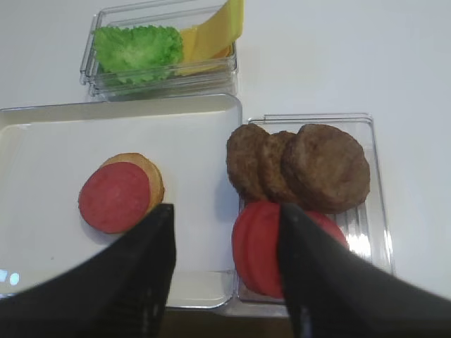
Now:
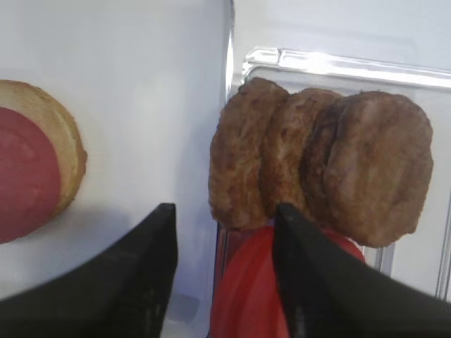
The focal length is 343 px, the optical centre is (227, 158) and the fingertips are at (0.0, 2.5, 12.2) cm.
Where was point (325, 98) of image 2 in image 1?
[291, 134]
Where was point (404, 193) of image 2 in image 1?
[349, 177]
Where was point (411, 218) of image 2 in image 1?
[358, 192]
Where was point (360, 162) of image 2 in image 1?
[308, 149]
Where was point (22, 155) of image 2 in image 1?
[132, 183]
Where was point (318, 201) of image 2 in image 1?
[292, 179]
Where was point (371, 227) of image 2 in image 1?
[323, 185]
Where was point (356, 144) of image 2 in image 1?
[303, 140]
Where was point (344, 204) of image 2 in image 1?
[302, 168]
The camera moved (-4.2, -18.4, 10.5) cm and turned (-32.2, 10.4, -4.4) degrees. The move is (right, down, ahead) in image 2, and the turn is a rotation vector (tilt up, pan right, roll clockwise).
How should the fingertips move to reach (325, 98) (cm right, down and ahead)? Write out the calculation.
Match in image 1: (291, 134)
Lens distortion: small
Without the rotation = (291, 134) rotated by (32.2, -10.4, 4.4) degrees = (244, -86)
Disparity in y = -86 - 98 = -184 px
Pixels from centre = -86 - 158 = -244 px
Depth = (focal length · move down - pixels from centre · move ahead) / disparity = (343 · (-18.4) - (-244) · 10.5) / (-184) = (-6311.2 - (-2562)) / (-184) = -3749.2 / (-184) = 20.4 cm
Right of the camera = (x - centre x) · depth / focal length = (325 - 227) · 20.4 / 343 = 5.8 cm
Down from the camera = (y - centre y) · depth / focal length = (98 - 158) · 20.4 / 343 = -3.6 cm
From the fingertips = (right, down, depth) - fingertips = (5.8, -3.6, 20.4) - (0.0, 2.5, 12.2) = (5.8, -6.1, 8.2) cm
Would the fingertips close on that exact spot? no
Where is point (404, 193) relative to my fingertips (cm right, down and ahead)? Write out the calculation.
Match in image 1: (349, 177)
Lens distortion: small
Without the rotation = (349, 177) rotated by (32.2, -10.4, 4.4) degrees = (298, -20)
Disparity in y = -20 - 193 = -213 px
Pixels from centre = -20 - 158 = -178 px
Depth = (focal length · move down - pixels from centre · move ahead) / disparity = (343 · (-18.4) - (-178) · 10.5) / (-213) = (-6311.2 - (-1869)) / (-213) = -4442.2 / (-213) = 20.9 cm
Right of the camera = (x - centre x) · depth / focal length = (404 - 227) · 20.9 / 343 = 10.8 cm
Down from the camera = (y - centre y) · depth / focal length = (193 - 158) · 20.9 / 343 = 2.1 cm
From the fingertips = (right, down, depth) - fingertips = (10.8, 2.1, 20.9) - (0.0, 2.5, 12.2) = (10.8, -0.4, 8.7) cm
Would the fingertips close on that exact spot? no
